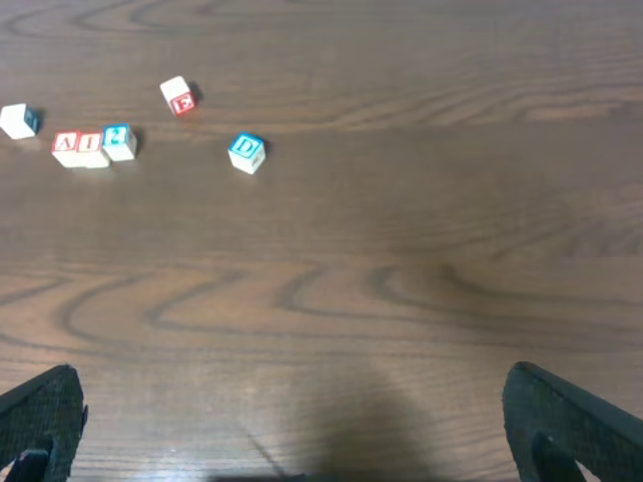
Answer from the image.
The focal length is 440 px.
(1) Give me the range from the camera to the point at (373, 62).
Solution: 0.579 meters
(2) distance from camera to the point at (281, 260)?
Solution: 0.462 meters
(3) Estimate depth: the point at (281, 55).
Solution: 0.587 meters
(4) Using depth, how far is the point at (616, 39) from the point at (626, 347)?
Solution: 0.408 meters
